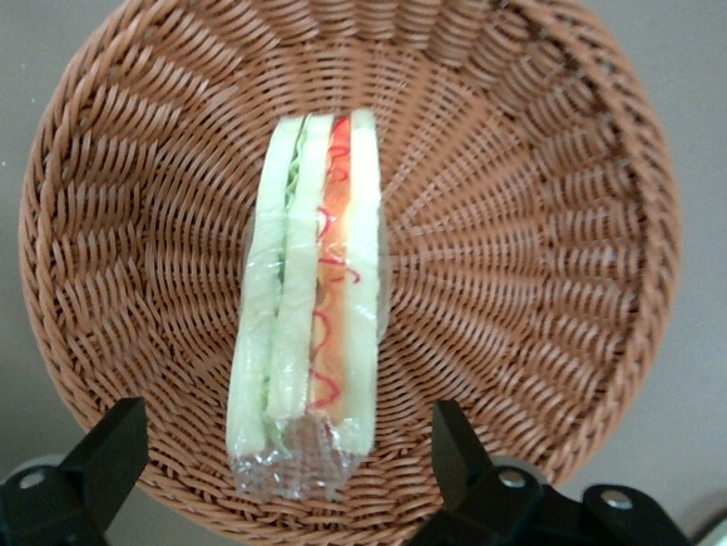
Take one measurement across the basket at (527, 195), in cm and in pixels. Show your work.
Actual size ≈ 29.0 cm
Edges: (20, 244), (678, 244)
Size in pixels = 678 - 20 = 658 px
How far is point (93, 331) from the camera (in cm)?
24.1
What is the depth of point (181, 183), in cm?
25.4
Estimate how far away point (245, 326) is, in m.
0.165
